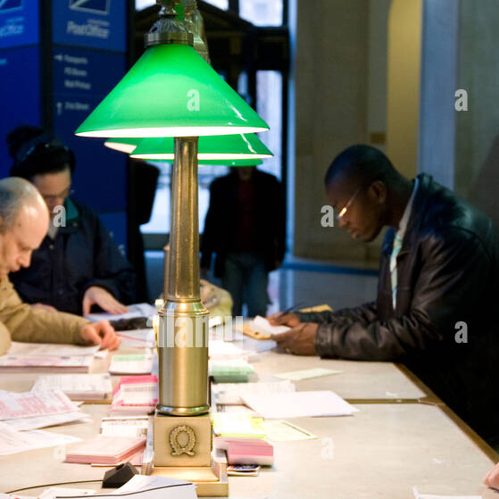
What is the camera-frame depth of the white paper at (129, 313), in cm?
562.1
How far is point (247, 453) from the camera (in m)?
2.793
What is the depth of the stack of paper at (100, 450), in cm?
287.9
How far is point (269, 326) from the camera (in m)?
5.000
